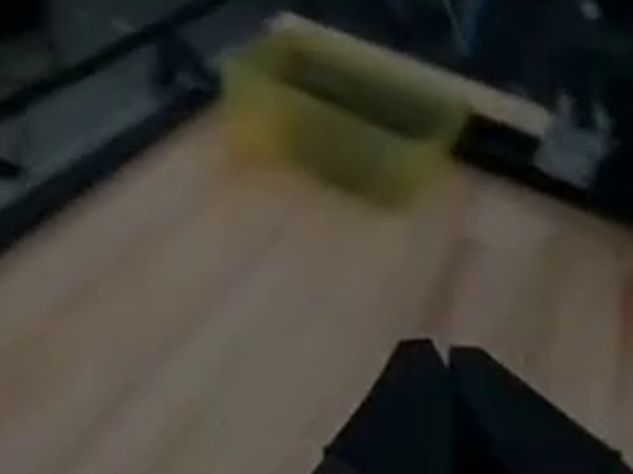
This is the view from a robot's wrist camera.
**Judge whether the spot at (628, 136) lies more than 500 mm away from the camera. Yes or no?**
yes

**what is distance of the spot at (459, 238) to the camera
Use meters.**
approximately 0.674 m

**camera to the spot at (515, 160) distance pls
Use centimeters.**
approximately 77.1 cm

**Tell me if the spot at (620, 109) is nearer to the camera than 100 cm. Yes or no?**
yes

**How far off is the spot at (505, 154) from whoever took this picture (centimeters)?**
approximately 77.8 cm

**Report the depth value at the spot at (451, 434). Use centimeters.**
approximately 8.1 cm

